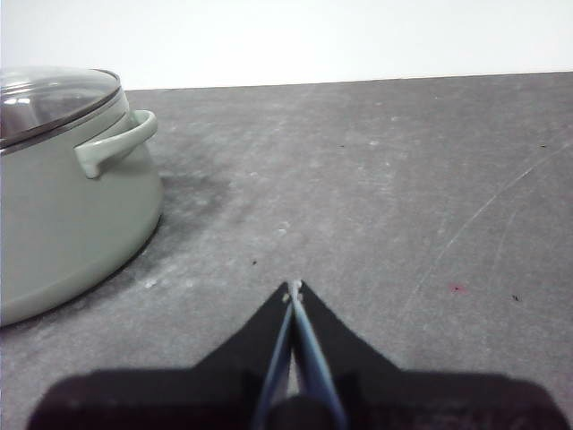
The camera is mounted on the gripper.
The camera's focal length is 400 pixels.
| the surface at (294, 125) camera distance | 60.0 centimetres. |
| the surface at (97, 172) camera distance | 28.9 centimetres. |
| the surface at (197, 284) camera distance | 32.8 centimetres. |
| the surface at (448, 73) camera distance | 70.6 centimetres. |
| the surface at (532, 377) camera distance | 22.6 centimetres. |
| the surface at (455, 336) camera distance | 25.5 centimetres. |
